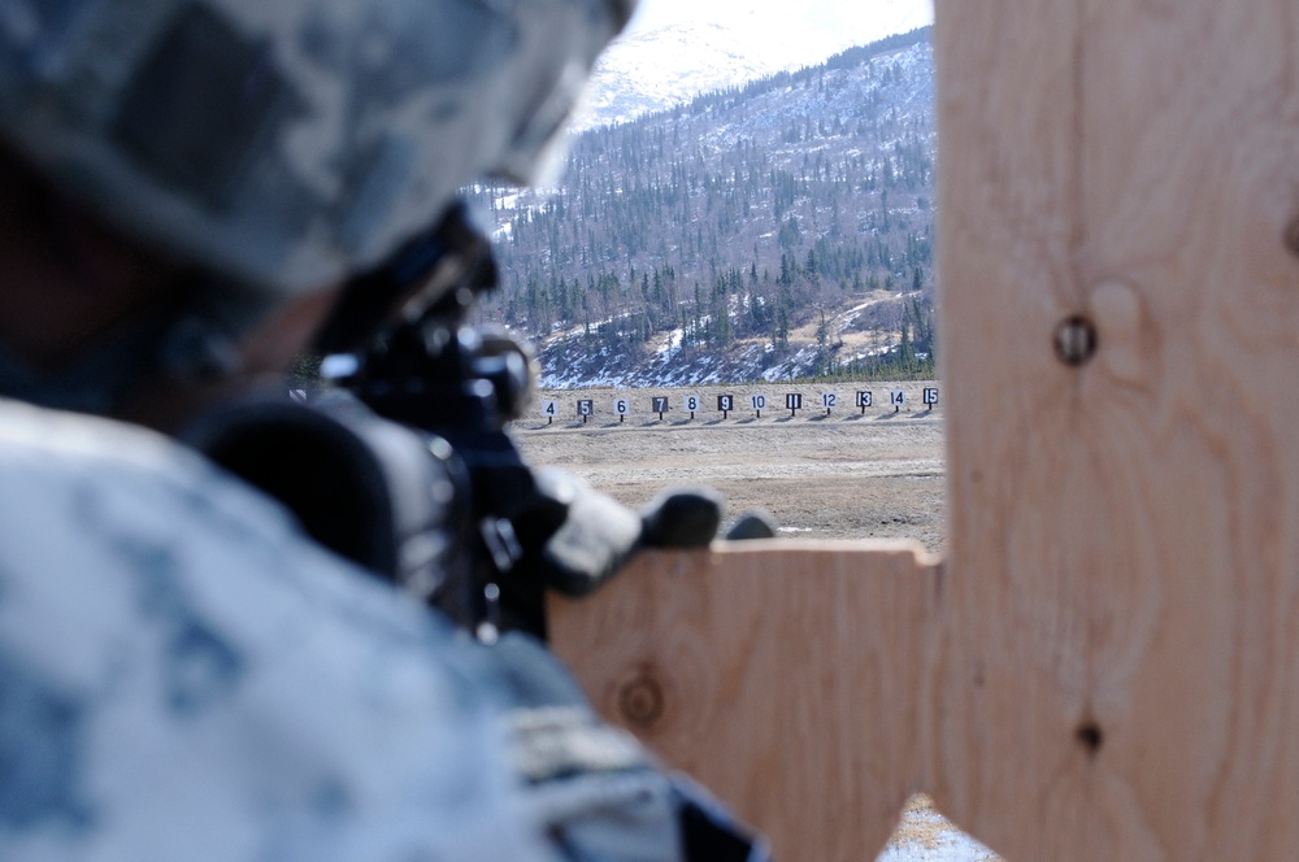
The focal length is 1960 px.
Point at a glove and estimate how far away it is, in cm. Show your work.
Position in the image: (616, 530)
Endpoints: (544, 544), (721, 512)
Size in the image = √((721 - 544)² + (544 - 512)²) = 180 px
True size ≈ 13.0 cm
Depth = focal length × true size / size in the image = 1960 × 13.0 / 180 = 141.6 cm
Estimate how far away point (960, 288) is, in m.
1.405
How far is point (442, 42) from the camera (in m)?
1.342
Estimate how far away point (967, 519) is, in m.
1.406
